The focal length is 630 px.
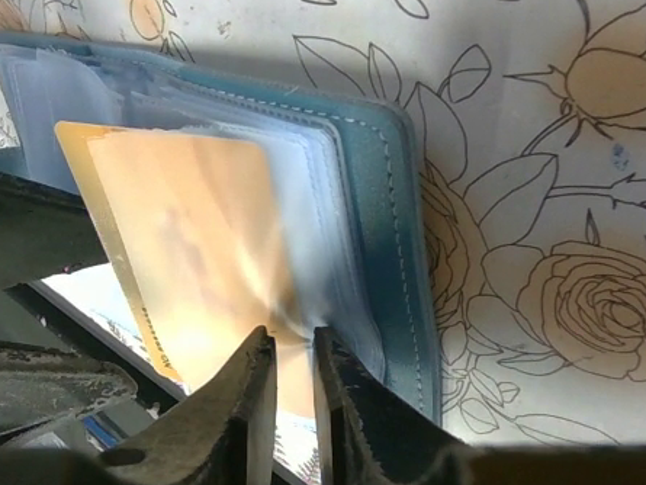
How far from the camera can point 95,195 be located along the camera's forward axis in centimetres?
14.7

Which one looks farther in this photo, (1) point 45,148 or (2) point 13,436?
(1) point 45,148

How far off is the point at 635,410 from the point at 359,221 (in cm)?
5.8

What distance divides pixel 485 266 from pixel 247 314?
6.0cm

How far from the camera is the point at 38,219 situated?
16.2 centimetres

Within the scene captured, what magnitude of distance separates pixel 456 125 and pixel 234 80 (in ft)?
0.156

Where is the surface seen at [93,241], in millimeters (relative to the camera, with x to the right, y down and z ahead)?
(-64, 0, 171)

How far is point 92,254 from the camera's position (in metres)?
0.176

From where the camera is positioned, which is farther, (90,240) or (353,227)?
(90,240)

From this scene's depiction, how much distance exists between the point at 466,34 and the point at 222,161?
0.054 metres

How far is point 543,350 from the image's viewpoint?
115mm

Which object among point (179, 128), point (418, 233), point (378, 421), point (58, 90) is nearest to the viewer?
point (378, 421)

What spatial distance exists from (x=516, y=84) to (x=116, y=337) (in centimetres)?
20.2

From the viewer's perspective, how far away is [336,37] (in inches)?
4.45

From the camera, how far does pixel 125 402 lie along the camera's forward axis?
0.928ft

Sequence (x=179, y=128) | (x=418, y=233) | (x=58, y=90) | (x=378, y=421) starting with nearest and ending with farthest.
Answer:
1. (x=378, y=421)
2. (x=418, y=233)
3. (x=179, y=128)
4. (x=58, y=90)

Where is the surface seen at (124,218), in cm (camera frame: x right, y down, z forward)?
(-4.7, -0.6, 14.7)

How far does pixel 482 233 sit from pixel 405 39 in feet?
0.117

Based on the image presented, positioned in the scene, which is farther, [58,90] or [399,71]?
[58,90]

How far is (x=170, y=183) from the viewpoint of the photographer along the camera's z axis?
0.136m

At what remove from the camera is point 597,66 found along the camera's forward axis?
0.087m

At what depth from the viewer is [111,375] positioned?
5.51 inches

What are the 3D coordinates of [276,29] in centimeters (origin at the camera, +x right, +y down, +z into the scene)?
(-0.9, -4.1, 12.1)
